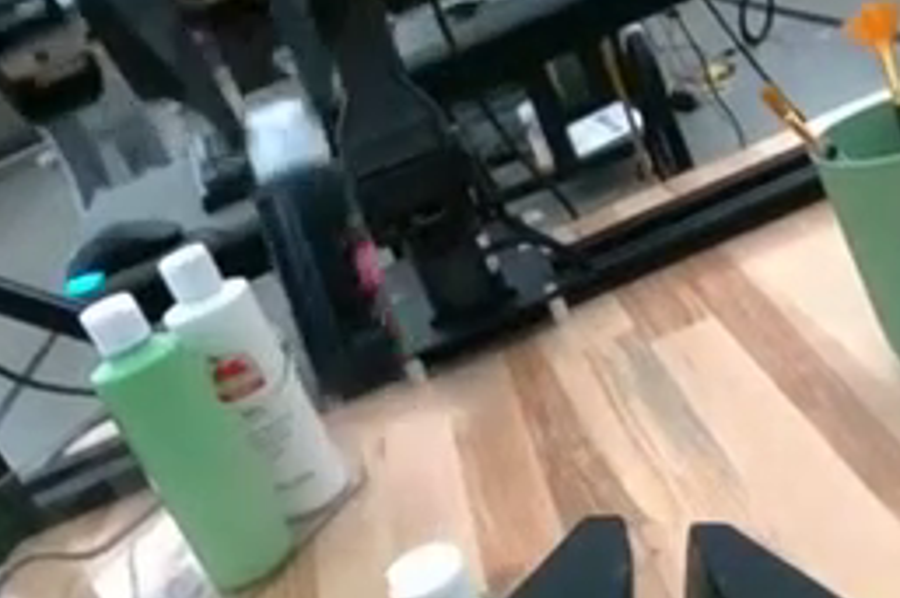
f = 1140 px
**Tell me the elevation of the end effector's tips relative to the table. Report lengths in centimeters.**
23.4 cm

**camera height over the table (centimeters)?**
30.0 cm

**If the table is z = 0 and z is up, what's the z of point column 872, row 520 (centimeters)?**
0.0 cm

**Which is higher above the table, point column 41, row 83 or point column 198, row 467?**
point column 41, row 83

